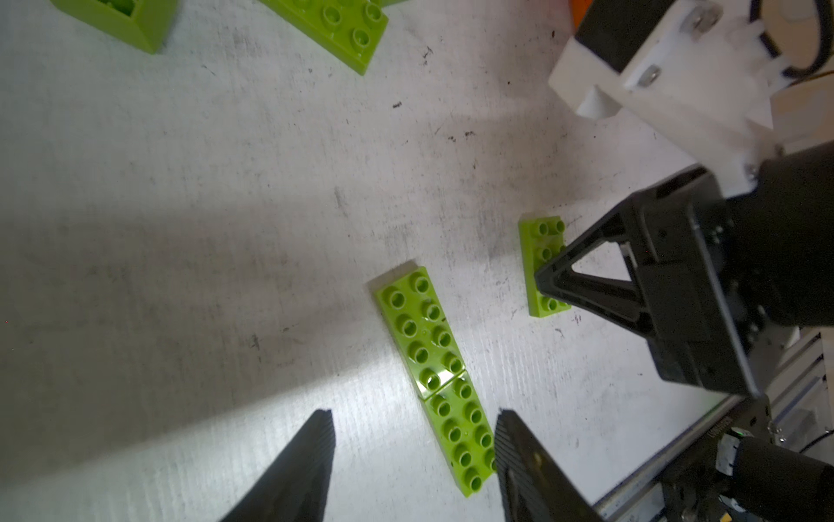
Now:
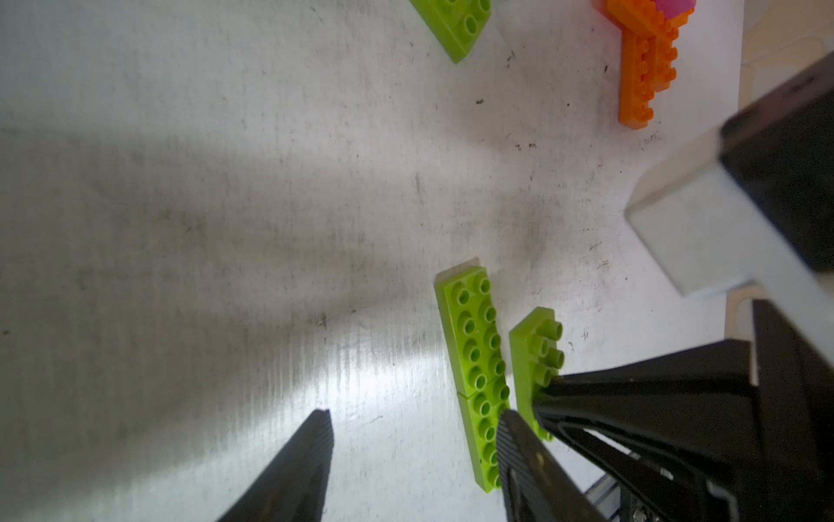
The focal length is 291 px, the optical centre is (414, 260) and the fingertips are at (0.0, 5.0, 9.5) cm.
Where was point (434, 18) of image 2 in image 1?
[326, 41]
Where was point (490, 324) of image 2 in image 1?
[437, 323]
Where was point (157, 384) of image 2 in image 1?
[105, 414]
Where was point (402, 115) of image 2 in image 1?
[310, 138]
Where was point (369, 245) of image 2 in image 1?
[294, 265]
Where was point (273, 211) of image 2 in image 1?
[191, 250]
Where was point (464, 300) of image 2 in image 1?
[398, 303]
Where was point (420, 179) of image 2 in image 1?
[340, 193]
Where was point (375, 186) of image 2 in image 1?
[291, 209]
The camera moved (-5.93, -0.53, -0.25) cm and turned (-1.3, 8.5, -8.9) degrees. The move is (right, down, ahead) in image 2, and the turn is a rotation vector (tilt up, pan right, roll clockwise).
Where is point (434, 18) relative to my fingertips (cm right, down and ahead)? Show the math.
In image 1: (326, 41)
Lens distortion: small
Corrected for the turn = (326, 41) rotated by (1.3, -8.5, 8.9) degrees = (313, 4)
Disparity in x = 313 - 434 = -121 px
Pixels from centre = 313 - 414 = -101 px
Depth = (focal length * move right - pixels from centre * move ahead) / disparity = (291 * (-5.93) - (-101) * (-0.25)) / (-121) = (-1725.63 - 25.25) / (-121) = -1750.88 / (-121) = 14.5 cm
Right of the camera ≈ 1.0 cm
Down from the camera ≈ -11.3 cm
Offset = (right, down, depth) - fingertips = (1.0, -11.3, 14.5) - (0.0, 5.0, 9.5) = (1.0, -16.3, 5.0) cm
Between the fingers? no
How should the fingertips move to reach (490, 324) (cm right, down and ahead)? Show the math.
In image 1: (437, 323)
Lens distortion: small
Corrected for the turn = (437, 323) rotated by (1.3, -8.5, 8.9) degrees = (384, 316)
Disparity in x = 384 - 490 = -106 px
Pixels from centre = 384 - 414 = -30 px
Depth = (focal length * move right - pixels from centre * move ahead) / disparity = (291 * (-5.93) - (-30) * (-0.25)) / (-106) = (-1725.63 - 7.5) / (-106) = -1733.13 / (-106) = 16.4 cm
Right of the camera ≈ 4.3 cm
Down from the camera ≈ 3.4 cm
Offset = (right, down, depth) - fingertips = (4.3, 3.4, 16.4) - (0.0, 5.0, 9.5) = (4.3, -1.6, 6.9) cm
Between the fingers? no
